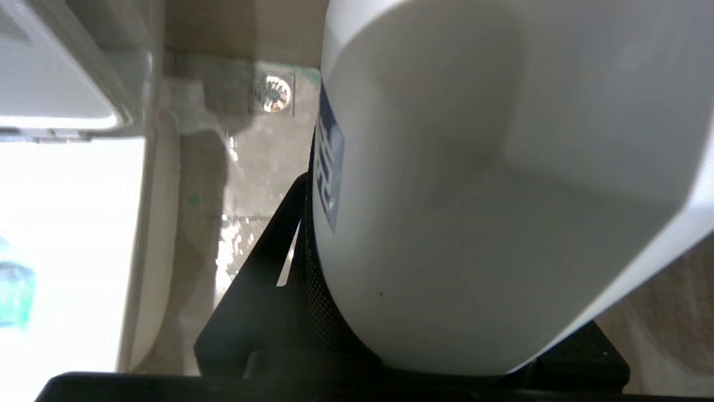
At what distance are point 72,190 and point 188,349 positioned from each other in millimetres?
475

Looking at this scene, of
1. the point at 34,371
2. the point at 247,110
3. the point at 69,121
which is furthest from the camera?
the point at 247,110

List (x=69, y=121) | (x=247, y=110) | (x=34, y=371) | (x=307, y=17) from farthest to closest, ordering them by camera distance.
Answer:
(x=247, y=110), (x=307, y=17), (x=34, y=371), (x=69, y=121)

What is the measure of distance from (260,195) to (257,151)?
106 millimetres

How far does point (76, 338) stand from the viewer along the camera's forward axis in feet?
1.095

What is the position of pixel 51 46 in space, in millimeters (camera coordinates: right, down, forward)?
(-198, -100, 231)

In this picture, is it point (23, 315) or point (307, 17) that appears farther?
point (307, 17)

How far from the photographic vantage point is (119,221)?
35.6cm

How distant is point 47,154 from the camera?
345mm

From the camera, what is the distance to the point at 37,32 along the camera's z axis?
0.220 metres

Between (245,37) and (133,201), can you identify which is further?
(245,37)

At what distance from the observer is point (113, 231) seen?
0.353m

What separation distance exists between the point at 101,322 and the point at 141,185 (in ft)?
0.450

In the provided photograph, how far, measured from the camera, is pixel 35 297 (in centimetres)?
48.9

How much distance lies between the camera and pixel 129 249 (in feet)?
1.164

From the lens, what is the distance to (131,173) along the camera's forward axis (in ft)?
1.194

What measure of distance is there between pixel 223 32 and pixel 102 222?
1.803 ft

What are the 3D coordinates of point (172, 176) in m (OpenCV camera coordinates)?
(-0.377, -0.051, 0.733)

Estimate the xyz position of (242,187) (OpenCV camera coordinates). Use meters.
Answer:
(-0.254, -0.032, 0.801)

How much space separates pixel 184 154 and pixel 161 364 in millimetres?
432

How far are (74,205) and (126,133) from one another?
0.085 m

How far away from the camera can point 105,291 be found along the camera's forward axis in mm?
345

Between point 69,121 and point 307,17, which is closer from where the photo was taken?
point 69,121
